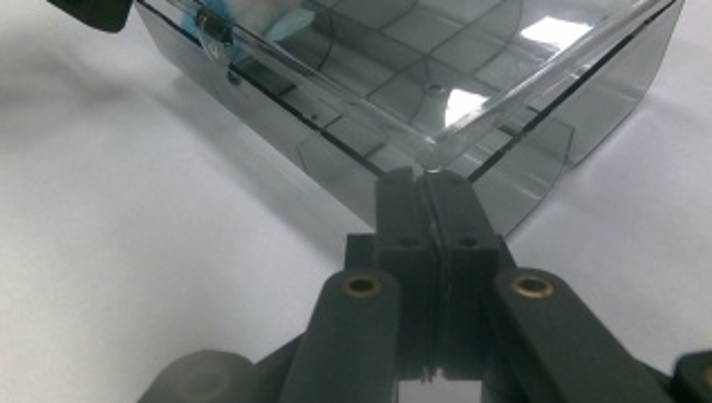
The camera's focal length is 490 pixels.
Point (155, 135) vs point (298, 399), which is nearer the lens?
Point (298, 399) is nearer the lens.
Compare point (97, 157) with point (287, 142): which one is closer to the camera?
point (287, 142)
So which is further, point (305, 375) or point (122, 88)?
Point (122, 88) is further away.
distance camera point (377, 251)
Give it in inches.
Somewhere near 3.0 inches.
